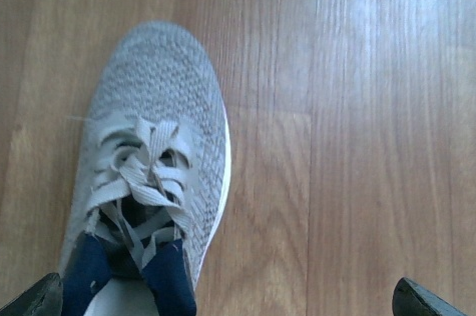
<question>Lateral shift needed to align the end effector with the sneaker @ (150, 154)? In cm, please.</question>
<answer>2.8 cm left</answer>
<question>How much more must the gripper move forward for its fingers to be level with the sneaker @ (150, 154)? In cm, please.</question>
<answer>8.8 cm</answer>
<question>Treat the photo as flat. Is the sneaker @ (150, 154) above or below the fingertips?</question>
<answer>above</answer>
